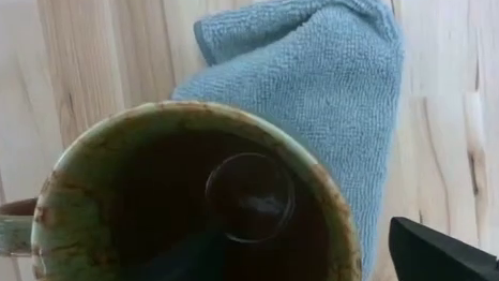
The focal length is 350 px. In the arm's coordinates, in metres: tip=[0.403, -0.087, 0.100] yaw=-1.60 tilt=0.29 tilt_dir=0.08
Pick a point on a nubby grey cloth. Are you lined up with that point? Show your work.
Nubby grey cloth: pixel (328, 93)
Spot straight below the gripper: (297, 190)
Error right in the picture: about 0.015 m
Error up in the picture: about 0.054 m
Picture right, in the arm's axes = (cos(yaw), sin(yaw)) = (cos(-1.60), sin(-1.60)) = (-0.029, -1.000)
Picture up, in the arm's axes = (-sin(yaw), cos(yaw)) = (1.000, -0.029)
Move = error right * picture right + error up * picture up = 0.015 * (-0.029, -1.000) + 0.054 * (1.000, -0.029) = (0.054, -0.017) m
Target = tip + move = (0.403, -0.087) + (0.054, -0.017) = (0.457, -0.104) m
Distance to move = sqrt(0.054^2 + (-0.017)^2) = 0.057 m
Lined up (within 0.02 m)? 0.057 >= 0.02, so no
